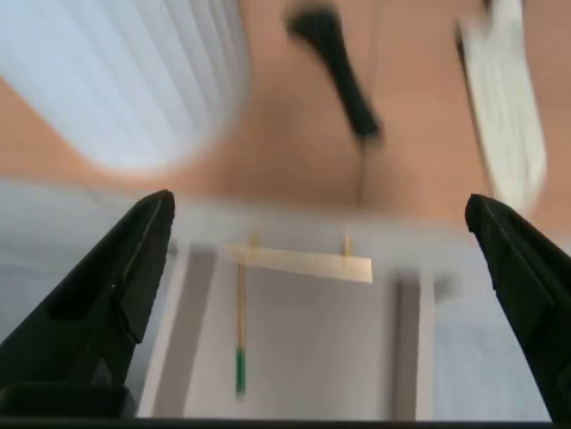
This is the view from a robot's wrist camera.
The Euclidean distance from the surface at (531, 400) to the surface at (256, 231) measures 91.8 cm.
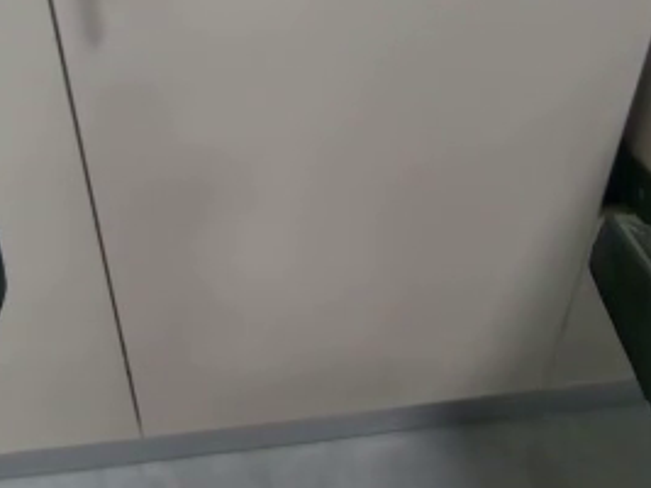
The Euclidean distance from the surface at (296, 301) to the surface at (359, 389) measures 14.7 cm.
